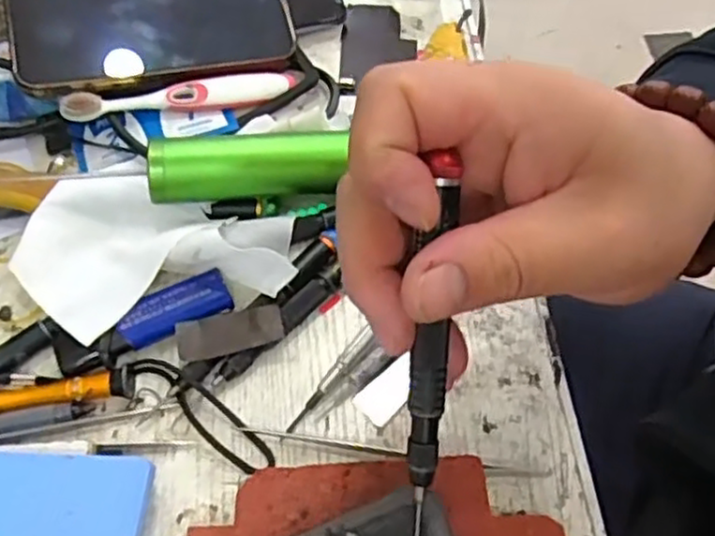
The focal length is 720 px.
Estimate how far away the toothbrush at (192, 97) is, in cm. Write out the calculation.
Edge pixels: (58, 109), (296, 84)
Physical size across the view ≈ 14.0 cm
Size in the image = √((296 − 58)² + (109 − 84)²) = 239 px
Depth = focal length × physical size ÷ size in the image = 720 × 14.0 ÷ 239 = 42.2 cm
